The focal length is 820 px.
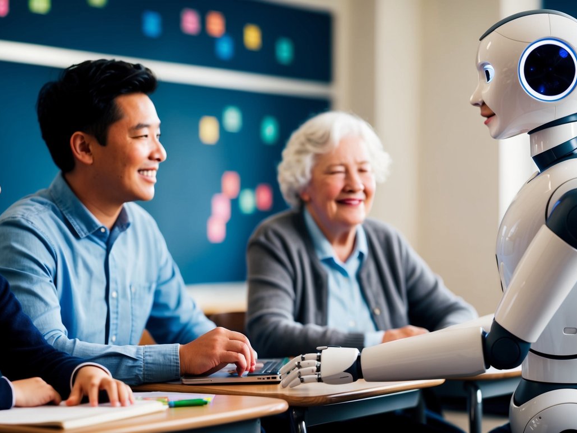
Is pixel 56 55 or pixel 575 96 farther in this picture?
pixel 56 55

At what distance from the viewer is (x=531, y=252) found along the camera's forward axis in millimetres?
1501

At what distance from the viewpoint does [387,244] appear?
2903mm

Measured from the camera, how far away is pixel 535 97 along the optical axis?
1625mm

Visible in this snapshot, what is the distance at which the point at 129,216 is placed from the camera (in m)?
2.36

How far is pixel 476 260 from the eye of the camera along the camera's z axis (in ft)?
16.6

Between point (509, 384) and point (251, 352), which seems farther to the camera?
point (509, 384)

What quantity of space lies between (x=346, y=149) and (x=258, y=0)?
2457 mm

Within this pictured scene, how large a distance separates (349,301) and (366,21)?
9.57 ft

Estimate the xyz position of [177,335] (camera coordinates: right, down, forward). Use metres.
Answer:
(-0.33, 0.35, 2.47)

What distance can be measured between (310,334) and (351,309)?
366 millimetres

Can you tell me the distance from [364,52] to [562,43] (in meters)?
3.71

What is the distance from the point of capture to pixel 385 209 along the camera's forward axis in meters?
5.18

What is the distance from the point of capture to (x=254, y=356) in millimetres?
1899

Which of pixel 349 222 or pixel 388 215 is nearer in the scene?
pixel 349 222

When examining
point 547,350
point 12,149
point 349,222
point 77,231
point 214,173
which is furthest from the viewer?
point 214,173

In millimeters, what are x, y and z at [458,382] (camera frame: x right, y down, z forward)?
(473, 461, 2267)

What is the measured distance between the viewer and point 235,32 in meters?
4.94

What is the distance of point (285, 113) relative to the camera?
5180 mm

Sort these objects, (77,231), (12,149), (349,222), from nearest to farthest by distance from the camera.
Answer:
1. (77,231)
2. (349,222)
3. (12,149)

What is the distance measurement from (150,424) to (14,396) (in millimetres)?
330

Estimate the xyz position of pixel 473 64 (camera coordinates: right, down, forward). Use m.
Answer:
(1.13, -0.93, 4.99)

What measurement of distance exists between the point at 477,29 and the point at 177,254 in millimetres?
2274
